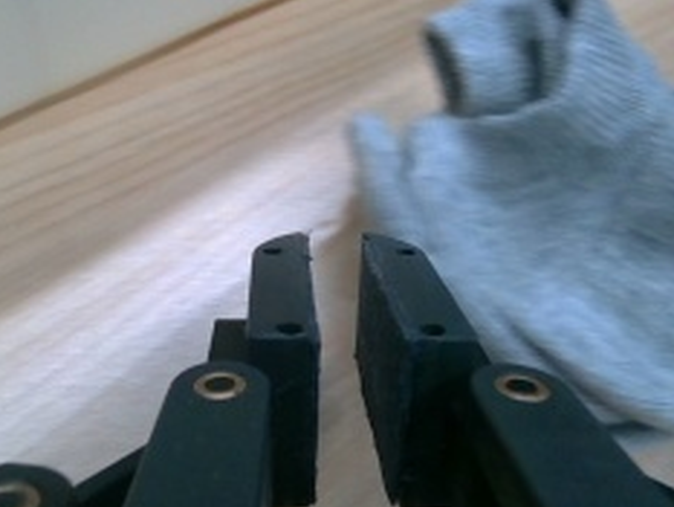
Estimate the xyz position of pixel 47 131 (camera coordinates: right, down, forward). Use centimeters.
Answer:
(-6.6, -2.8, 13.7)

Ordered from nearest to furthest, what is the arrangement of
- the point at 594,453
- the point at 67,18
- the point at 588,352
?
the point at 594,453 < the point at 588,352 < the point at 67,18

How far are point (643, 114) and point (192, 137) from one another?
0.302 feet

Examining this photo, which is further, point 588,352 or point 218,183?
point 218,183

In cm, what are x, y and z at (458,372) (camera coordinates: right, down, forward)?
(1.4, 1.4, 7.4)

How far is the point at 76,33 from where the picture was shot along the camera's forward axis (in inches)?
5.08

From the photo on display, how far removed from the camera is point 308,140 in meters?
0.153

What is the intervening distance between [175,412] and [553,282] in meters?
0.069

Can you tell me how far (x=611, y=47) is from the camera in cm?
10.5

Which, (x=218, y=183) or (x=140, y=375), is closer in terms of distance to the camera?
(x=140, y=375)

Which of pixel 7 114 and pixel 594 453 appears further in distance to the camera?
pixel 7 114

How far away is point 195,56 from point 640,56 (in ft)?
0.339

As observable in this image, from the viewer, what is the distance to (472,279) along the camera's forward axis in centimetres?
10.5

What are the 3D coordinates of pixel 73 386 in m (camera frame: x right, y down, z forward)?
(-0.047, 0.024, 0.107)

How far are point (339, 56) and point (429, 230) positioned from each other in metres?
0.083

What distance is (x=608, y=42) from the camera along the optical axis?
0.346ft

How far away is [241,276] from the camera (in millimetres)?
128

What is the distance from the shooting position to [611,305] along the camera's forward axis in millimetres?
104

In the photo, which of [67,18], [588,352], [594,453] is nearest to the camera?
[594,453]

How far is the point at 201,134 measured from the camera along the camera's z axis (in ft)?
0.480

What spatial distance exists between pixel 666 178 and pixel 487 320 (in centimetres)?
3.6

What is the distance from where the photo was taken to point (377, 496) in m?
0.109
